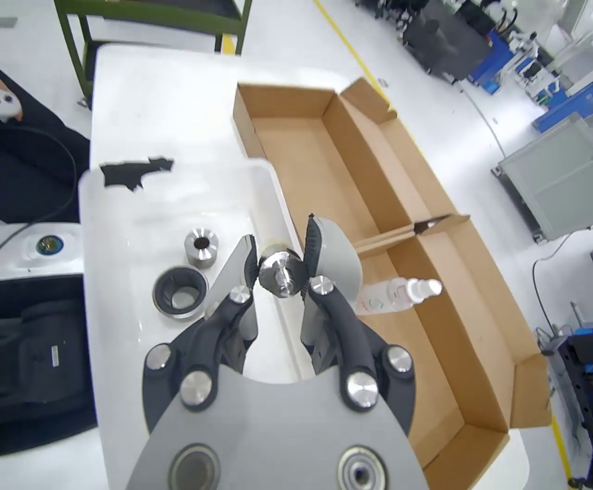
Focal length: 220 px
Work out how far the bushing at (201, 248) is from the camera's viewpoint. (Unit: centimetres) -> 26.2 centimetres.
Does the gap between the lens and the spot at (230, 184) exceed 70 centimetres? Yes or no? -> No.
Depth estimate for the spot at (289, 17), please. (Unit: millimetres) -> 2079 millimetres.
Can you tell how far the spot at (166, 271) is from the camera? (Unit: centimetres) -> 21.9 centimetres.
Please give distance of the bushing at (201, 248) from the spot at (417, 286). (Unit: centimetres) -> 24.9 centimetres.
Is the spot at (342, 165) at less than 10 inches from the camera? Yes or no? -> No.
